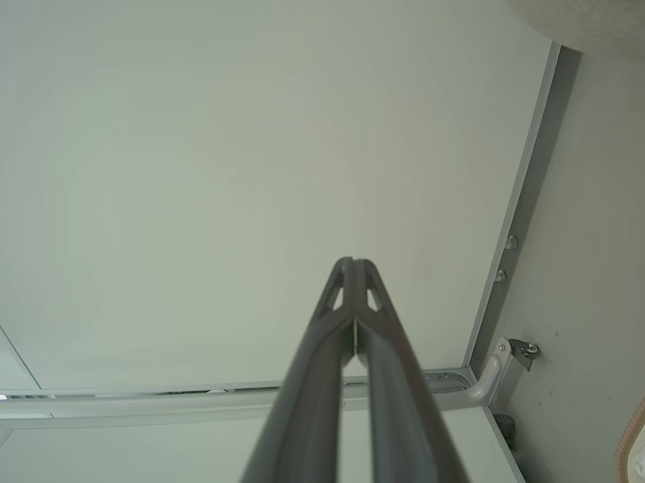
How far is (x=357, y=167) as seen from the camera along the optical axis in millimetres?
630

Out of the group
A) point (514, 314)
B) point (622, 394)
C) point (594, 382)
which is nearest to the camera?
point (622, 394)

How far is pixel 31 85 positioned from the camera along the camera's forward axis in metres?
0.536

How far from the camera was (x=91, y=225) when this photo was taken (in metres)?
0.657

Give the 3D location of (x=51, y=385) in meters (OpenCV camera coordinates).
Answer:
(-0.704, 0.375, 0.871)

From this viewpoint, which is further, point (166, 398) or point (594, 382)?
point (166, 398)

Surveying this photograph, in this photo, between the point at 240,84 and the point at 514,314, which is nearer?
the point at 240,84

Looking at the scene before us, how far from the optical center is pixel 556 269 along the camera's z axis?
2.073 feet

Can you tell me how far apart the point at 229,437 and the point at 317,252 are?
455 mm

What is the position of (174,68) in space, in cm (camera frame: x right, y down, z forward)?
(-24.1, -28.2, 54.4)

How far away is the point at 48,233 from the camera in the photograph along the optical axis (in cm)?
66.1

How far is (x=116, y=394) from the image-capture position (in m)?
0.899

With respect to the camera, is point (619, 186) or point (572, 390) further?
point (572, 390)

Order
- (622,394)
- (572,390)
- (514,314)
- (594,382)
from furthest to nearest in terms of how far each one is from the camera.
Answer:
(514,314) → (572,390) → (594,382) → (622,394)

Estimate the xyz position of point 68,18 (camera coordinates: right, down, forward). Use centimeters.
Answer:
(-38.5, -33.9, 49.9)

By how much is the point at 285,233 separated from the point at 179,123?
10.91 inches

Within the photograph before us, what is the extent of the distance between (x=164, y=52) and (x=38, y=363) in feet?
2.653

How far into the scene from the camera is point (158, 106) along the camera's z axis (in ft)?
1.863

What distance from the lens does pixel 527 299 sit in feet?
2.397

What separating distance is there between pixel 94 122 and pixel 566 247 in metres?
0.888

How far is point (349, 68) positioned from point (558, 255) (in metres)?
0.541

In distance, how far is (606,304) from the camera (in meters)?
0.514

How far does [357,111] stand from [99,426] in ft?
2.906
